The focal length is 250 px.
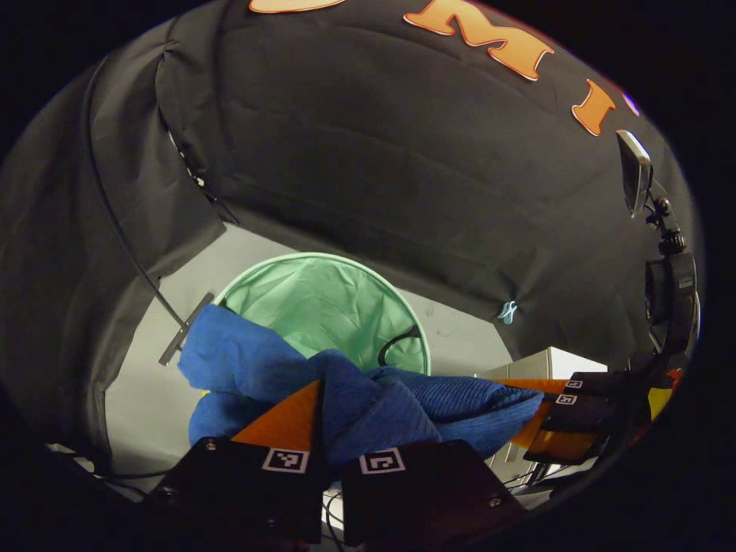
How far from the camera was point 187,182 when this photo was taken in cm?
64.6

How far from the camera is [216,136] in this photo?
1.820 ft

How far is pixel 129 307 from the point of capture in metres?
0.544

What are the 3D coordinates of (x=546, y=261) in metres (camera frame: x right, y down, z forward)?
(0.708, -0.065, 0.776)

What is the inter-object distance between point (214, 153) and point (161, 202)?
10.52 inches

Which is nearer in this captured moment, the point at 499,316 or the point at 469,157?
the point at 469,157

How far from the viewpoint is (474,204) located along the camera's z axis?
26.66 inches

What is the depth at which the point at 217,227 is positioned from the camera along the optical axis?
869mm

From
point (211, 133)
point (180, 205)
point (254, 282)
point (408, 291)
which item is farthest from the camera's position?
point (408, 291)

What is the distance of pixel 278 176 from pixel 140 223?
0.521 meters

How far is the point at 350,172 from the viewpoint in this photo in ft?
2.146

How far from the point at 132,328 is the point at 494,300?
1.497 metres

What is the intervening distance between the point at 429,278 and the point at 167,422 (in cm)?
114.2

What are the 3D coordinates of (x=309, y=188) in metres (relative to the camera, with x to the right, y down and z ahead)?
(-0.181, -0.319, 0.724)

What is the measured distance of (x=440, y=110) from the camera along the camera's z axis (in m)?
0.433

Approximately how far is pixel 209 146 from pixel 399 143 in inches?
24.46

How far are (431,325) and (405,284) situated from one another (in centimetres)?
23.3

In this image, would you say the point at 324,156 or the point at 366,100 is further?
the point at 324,156

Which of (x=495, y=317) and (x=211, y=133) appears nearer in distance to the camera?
(x=211, y=133)

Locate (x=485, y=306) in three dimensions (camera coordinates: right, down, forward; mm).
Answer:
(579, 163, 1092)

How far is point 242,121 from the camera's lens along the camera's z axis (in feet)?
1.666

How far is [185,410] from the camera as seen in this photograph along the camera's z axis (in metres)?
0.456

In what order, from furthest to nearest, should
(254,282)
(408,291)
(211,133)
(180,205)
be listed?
(408,291) > (180,205) > (211,133) > (254,282)
